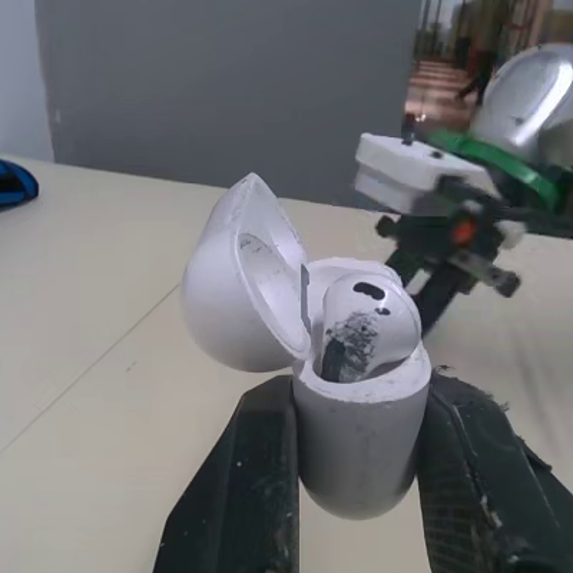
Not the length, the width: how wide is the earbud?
about 14 millimetres

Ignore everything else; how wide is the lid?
about 19 millimetres

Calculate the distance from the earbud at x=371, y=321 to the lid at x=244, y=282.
about 18 millimetres

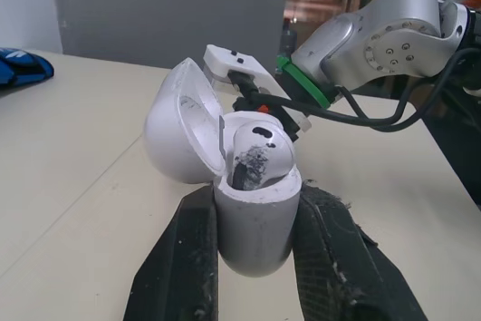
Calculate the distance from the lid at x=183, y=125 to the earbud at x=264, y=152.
about 22 millimetres

